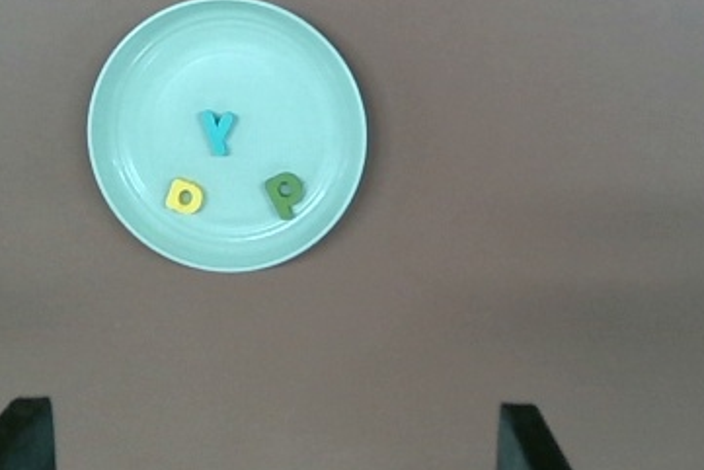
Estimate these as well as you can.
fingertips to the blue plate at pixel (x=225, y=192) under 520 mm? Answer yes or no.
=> yes
